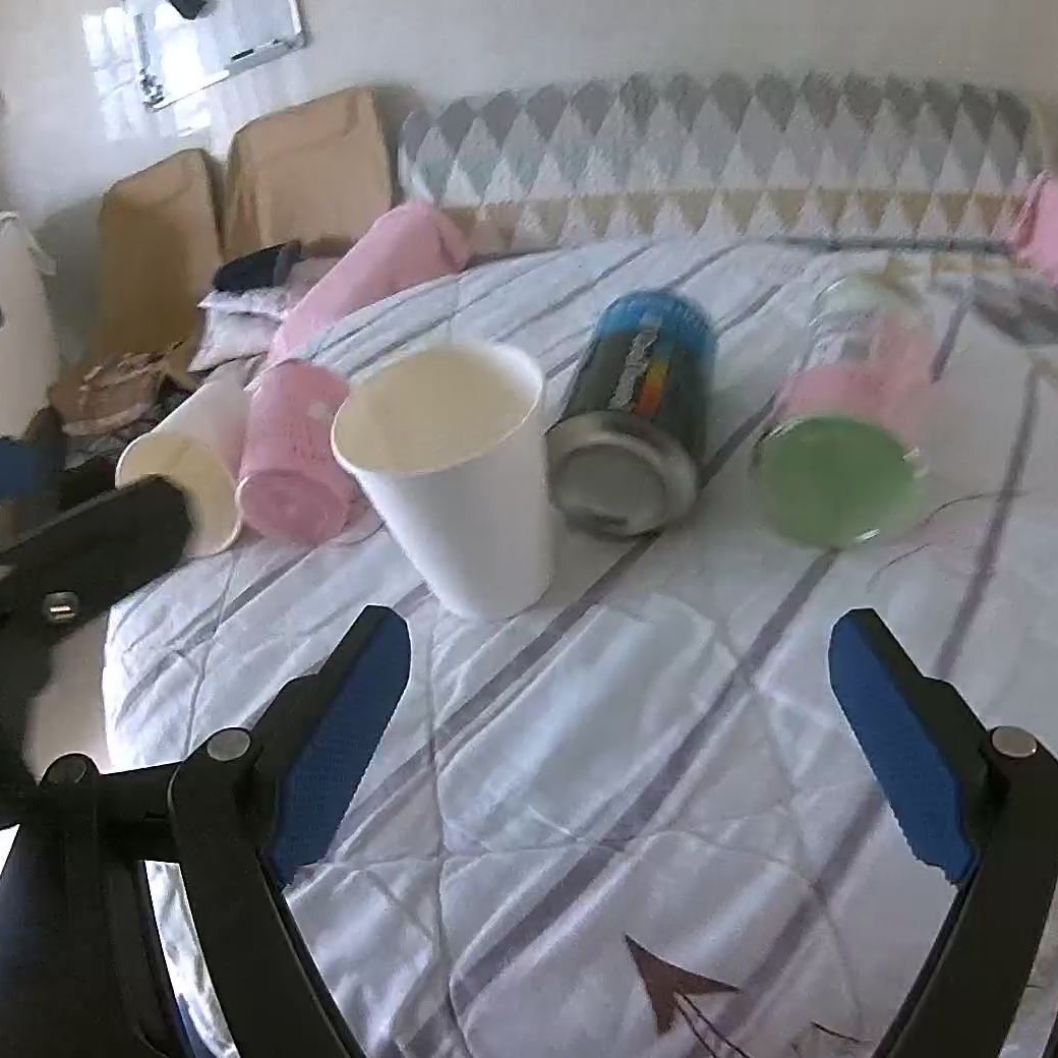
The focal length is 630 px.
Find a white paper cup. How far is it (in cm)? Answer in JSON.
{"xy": [437, 432], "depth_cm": 20.1}
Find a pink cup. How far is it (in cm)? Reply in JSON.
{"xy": [297, 492], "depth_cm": 24.7}
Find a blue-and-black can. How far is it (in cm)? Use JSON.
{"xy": [630, 432], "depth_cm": 22.2}
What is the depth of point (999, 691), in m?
0.17
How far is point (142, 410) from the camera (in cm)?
119.5
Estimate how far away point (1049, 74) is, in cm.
118.0
